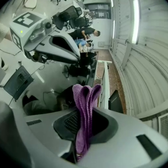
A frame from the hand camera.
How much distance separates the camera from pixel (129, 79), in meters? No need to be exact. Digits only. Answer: 1.3
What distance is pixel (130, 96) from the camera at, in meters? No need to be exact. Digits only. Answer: 1.0
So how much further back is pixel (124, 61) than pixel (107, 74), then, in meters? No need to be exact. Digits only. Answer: 0.9
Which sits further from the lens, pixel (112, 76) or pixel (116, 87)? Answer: pixel (112, 76)
